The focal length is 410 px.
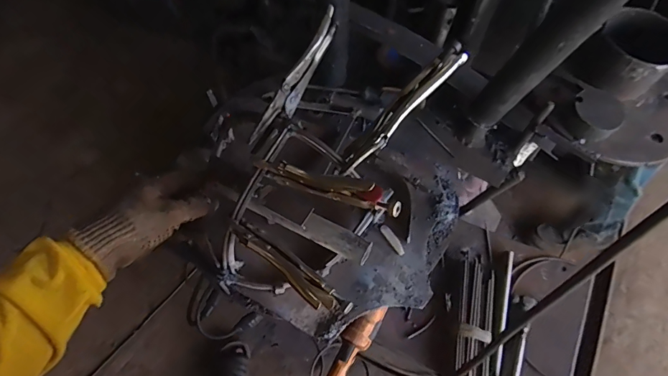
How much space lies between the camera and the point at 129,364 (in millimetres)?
1254

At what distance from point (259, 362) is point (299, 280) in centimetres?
95.9

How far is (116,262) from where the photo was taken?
402 mm

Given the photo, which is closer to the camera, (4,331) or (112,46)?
(4,331)

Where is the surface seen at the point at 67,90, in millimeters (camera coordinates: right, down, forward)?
(-1156, -423, 1768)

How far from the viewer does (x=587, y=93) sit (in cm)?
59.1

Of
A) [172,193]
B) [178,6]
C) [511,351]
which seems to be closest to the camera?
[172,193]

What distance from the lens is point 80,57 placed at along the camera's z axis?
1.815 m

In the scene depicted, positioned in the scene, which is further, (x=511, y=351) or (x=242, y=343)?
(x=242, y=343)

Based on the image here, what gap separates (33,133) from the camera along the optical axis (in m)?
1.681

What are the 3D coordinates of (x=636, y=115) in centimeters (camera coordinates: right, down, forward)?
(45.3, -10.9, 61.0)

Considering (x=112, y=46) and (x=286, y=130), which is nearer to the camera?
(x=286, y=130)

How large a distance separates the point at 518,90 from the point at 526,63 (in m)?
0.044

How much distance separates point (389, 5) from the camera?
29.57 inches

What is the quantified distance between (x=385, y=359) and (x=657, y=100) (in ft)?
2.616

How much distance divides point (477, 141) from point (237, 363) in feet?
3.152

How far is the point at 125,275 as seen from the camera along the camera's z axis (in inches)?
51.17

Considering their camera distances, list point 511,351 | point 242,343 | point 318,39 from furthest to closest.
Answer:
point 242,343, point 511,351, point 318,39

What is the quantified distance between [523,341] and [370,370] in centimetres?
59.3

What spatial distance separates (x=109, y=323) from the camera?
128.4cm

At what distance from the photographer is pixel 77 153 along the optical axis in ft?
5.411

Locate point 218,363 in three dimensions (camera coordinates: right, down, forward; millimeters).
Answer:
(-345, 526, 1220)

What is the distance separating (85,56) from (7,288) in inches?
72.45
